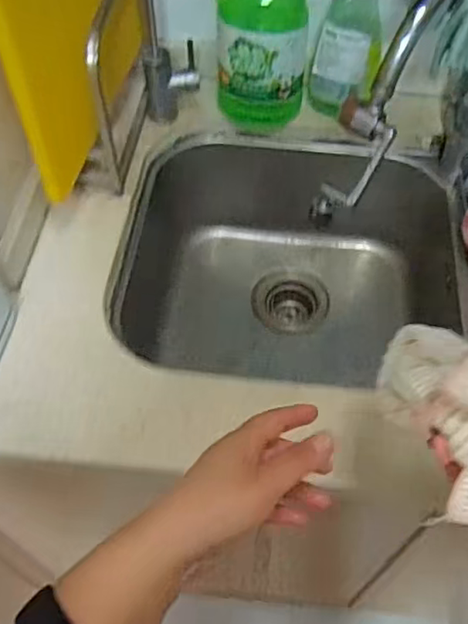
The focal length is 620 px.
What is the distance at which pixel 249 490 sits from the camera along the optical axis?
1.154ft

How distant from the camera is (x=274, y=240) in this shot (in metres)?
1.00

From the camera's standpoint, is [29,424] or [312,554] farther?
[312,554]

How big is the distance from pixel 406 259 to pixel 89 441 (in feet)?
1.76

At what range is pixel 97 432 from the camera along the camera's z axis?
2.000ft

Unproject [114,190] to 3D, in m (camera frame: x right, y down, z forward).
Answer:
(-0.144, -0.147, 0.750)

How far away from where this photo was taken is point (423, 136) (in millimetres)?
828

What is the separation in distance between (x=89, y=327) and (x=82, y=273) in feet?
0.25

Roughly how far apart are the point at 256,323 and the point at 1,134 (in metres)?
0.44

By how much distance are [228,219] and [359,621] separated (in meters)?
0.80

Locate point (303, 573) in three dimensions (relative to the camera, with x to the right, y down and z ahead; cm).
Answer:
(14.3, 53.3, 125.4)

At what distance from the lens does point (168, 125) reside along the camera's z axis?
0.82m

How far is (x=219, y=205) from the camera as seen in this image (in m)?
1.03

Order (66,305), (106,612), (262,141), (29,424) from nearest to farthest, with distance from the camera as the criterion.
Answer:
(106,612), (29,424), (66,305), (262,141)

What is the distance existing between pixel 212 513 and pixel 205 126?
24.15 inches

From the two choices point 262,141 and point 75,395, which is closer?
point 75,395

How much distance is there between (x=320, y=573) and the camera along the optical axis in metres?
1.23

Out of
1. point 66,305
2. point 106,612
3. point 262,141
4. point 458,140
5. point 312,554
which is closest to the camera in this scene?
point 106,612

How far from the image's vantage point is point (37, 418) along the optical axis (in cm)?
60.6

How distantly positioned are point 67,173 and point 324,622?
3.289ft

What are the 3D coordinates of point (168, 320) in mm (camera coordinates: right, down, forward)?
(-94, 13, 893)

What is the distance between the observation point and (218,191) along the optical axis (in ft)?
3.37

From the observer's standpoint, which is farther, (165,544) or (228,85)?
(228,85)
